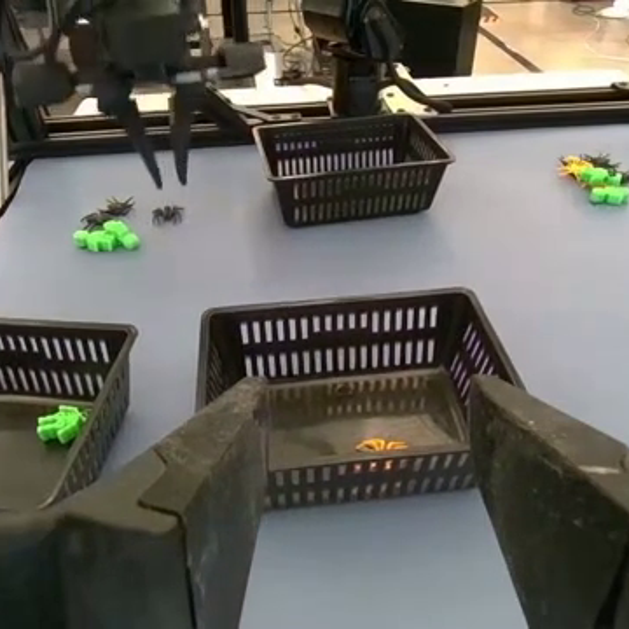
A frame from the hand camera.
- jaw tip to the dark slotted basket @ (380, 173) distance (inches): 14.7
